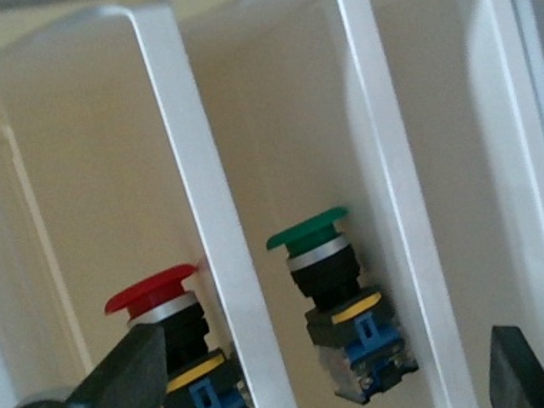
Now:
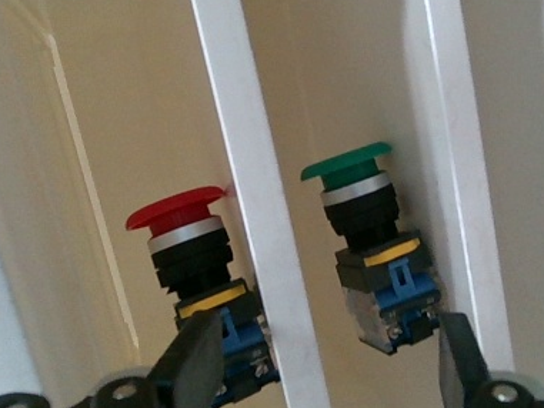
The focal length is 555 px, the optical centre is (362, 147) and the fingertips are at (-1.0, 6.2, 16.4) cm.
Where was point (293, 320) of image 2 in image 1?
[270, 381]
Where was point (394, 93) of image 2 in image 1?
[344, 163]
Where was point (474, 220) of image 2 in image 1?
[425, 272]
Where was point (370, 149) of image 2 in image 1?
[328, 214]
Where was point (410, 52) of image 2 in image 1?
[354, 126]
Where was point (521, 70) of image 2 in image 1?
[455, 127]
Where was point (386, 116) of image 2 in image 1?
[339, 182]
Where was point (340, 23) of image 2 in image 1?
[290, 102]
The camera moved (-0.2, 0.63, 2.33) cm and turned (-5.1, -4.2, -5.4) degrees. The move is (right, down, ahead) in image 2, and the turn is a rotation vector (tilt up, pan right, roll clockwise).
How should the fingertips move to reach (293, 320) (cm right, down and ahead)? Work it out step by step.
Same point in image 1: (270, 381)
Lens distortion: small
Corrected for the turn = (270, 381) rotated by (5.1, 4.2, 5.4) degrees = (295, 315)
Parallax in y = 315 - 320 = -5 px, too small to triangulate
Estimated depth ≈ 15.1 cm
Right of the camera = (x - centre x) × depth / focal length = (293 - 362) × 15.1 / 555 = -1.9 cm
Down from the camera = (y - centre y) × depth / focal length = (320 - 147) × 15.1 / 555 = 4.7 cm
From the fingertips = (right, down, depth) - fingertips = (-1.9, 4.7, 15.1) - (-1.0, 6.2, 16.4) = (-0.9, -1.5, -1.3) cm
If I closed now, would that point be between the fingertips? maybe
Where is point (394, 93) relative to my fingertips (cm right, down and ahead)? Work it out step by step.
Same point in image 1: (344, 163)
Lens distortion: small
Corrected for the turn = (344, 163) rotated by (5.1, 4.2, 5.4) degrees = (386, 114)
Parallax in y = 114 - 93 = 21 px
Pixels from centre = 114 - 147 = -33 px
Depth = (focal length × move down - pixels from centre × move ahead) / parallax = (555 × 0.63 - (-33) × 2.33) / 21 = (349.65 - (-76.89)) / 21 = 426.54 / 21 = 20.3 cm
Right of the camera = (x - centre x) × depth / focal length = (394 - 362) × 20.3 / 555 = 1.2 cm
Down from the camera = (y - centre y) × depth / focal length = (93 - 147) × 20.3 / 555 = -2.0 cm
From the fingertips = (right, down, depth) - fingertips = (1.2, -2.0, 20.3) - (-1.0, 6.2, 16.4) = (2.2, -8.2, 3.9) cm
If I closed now, would that point be between the fingertips? no
